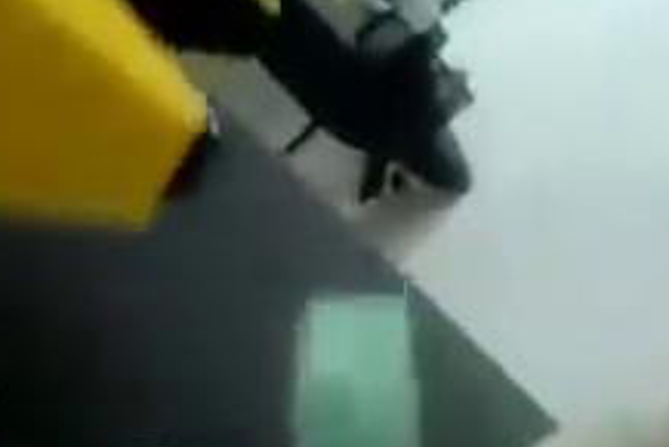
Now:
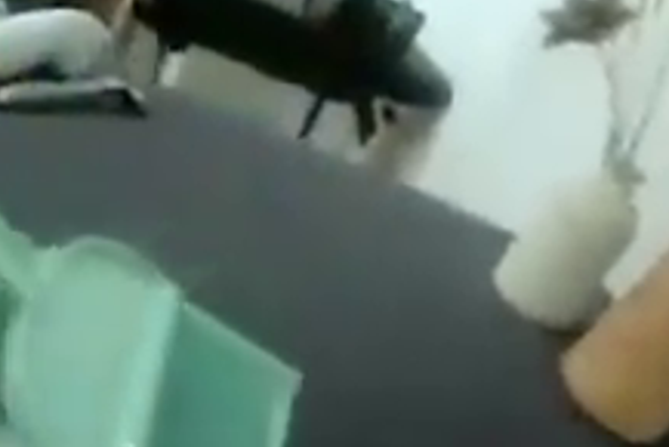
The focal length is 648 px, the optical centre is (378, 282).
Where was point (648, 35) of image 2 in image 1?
out of view
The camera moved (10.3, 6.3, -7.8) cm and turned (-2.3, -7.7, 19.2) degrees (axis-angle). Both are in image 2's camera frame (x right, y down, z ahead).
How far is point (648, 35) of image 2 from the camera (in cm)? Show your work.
Match in image 1: out of view, so can't triangulate
Depth: about 40.3 cm
